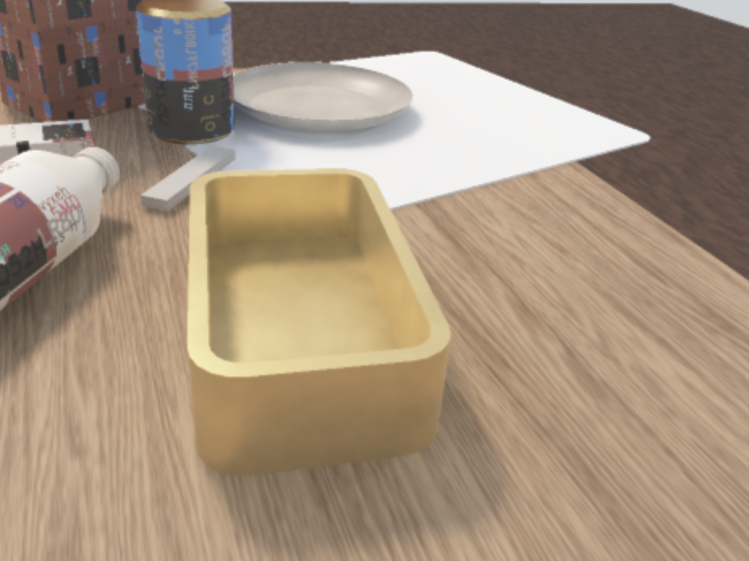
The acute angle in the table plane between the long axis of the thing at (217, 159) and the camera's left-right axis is 73°.
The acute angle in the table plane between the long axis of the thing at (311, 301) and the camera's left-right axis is 78°.
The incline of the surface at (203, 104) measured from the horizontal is 90°.
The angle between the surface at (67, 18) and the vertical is 0°.
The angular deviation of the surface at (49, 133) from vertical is 89°.
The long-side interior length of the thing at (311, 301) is 182 millimeters.
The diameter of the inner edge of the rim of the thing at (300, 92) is 181 millimeters.
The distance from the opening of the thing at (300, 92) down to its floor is 19 millimeters.
